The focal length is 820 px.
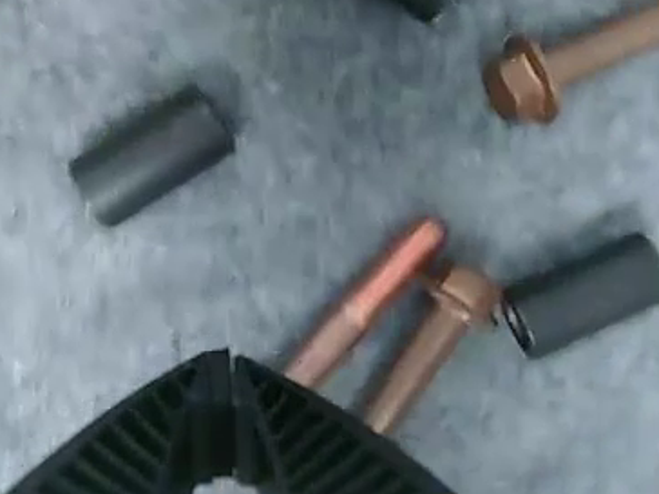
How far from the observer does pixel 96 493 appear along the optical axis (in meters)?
0.097

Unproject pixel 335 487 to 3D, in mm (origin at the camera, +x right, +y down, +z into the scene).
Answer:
(1, 29, 99)

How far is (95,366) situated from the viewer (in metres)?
0.197

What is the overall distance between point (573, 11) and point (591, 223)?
50 mm

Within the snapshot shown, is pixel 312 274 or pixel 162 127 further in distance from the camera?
pixel 312 274

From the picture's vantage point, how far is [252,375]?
0.124m

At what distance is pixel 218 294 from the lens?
19.6cm

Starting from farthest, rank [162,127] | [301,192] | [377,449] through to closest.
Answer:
1. [301,192]
2. [162,127]
3. [377,449]

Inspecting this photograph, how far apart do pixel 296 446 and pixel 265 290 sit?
0.297 feet

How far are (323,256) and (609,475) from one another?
91 millimetres

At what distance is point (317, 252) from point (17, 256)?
0.236 feet

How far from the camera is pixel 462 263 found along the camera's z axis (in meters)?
0.199

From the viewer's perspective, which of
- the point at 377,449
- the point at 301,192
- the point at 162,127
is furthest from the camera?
the point at 301,192

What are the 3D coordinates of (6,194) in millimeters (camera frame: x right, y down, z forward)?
(-76, -12, 189)

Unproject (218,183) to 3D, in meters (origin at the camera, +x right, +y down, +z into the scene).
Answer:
(-0.026, -0.015, 0.192)

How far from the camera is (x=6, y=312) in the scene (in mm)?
193

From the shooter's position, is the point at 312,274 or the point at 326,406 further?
the point at 312,274

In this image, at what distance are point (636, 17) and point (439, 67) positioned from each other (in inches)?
1.72

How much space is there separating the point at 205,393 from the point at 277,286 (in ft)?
0.263

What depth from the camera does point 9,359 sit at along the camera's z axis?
0.641 ft

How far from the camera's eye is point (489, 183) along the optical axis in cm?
19.7

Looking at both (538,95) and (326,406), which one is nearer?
(326,406)

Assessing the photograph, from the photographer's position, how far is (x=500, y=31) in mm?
192
